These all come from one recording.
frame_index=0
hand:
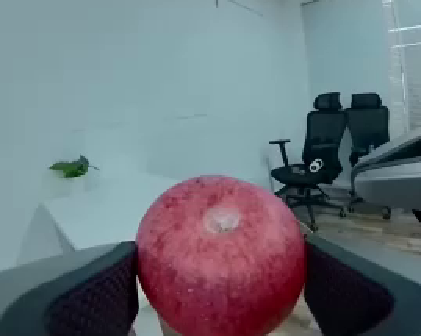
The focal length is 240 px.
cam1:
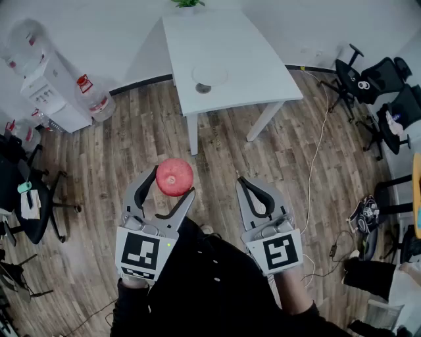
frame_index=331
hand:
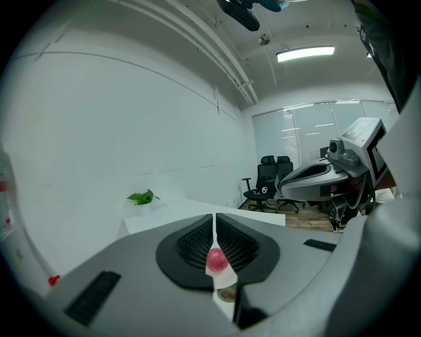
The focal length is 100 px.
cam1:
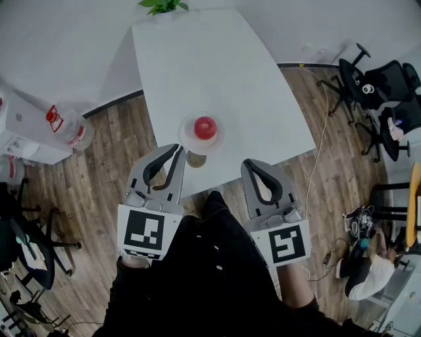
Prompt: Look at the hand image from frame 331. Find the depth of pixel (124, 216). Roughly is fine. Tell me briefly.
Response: Maybe 2 feet.

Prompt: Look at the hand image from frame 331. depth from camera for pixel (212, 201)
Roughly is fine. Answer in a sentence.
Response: It's about 4 feet away.

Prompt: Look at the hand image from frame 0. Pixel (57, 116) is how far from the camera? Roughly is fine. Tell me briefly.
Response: About 3 feet from the camera.

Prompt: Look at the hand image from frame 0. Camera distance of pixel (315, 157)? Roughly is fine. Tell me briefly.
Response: 7 feet.

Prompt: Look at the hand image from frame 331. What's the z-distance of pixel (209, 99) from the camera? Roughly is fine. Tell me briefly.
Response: Around 5 feet.

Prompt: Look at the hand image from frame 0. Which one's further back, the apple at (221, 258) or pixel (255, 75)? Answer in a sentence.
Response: My answer is pixel (255, 75).

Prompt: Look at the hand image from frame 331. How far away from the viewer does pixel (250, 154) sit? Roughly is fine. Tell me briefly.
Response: Roughly 8 feet.

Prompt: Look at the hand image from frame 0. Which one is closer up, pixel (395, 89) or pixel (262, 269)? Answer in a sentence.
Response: Pixel (262, 269) is closer to the camera.

